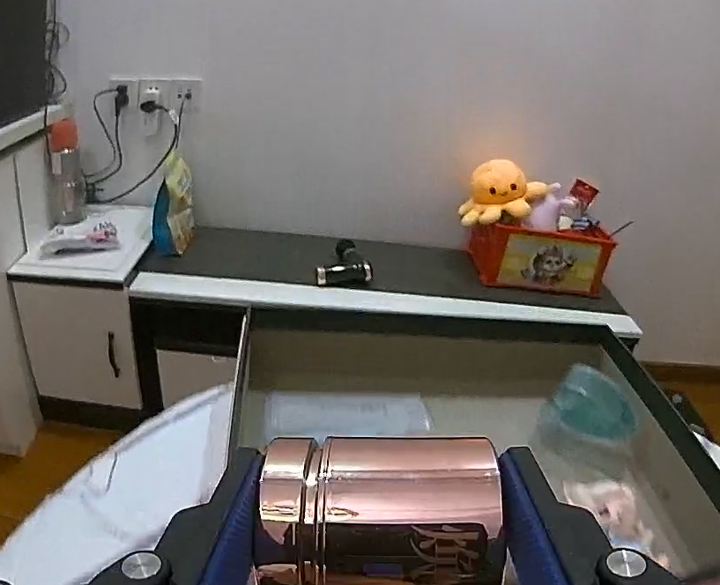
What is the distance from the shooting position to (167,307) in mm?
1106

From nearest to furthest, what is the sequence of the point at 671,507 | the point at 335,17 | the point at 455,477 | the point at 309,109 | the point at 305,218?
the point at 455,477, the point at 671,507, the point at 335,17, the point at 309,109, the point at 305,218

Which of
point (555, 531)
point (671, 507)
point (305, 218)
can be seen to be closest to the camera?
point (555, 531)

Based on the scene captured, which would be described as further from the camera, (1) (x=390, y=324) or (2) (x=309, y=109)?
(2) (x=309, y=109)

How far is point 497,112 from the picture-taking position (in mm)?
1301

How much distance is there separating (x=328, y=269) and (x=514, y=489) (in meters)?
1.10

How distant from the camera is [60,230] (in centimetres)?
117.4

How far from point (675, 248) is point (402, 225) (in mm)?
874

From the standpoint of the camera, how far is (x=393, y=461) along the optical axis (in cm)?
10.9

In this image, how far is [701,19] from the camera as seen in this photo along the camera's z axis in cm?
115.8

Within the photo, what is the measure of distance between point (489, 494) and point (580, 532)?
23 mm

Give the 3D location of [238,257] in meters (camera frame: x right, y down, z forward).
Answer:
(-0.287, -0.083, 1.262)

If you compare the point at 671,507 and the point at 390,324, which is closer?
the point at 671,507

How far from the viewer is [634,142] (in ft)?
4.38

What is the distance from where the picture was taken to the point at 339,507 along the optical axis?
0.329ft

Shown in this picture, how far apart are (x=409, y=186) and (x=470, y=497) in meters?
1.33

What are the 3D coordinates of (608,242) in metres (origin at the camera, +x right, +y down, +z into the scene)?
(0.609, -0.128, 1.236)

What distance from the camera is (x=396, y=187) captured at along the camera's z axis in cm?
138.8

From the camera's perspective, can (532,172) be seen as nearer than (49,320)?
No

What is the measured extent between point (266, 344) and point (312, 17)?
42.07 inches

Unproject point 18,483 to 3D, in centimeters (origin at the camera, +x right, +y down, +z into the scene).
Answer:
(-80.8, 43.4, 103.4)

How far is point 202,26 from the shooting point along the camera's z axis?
1.17 metres

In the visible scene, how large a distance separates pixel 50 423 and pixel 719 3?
216.2cm
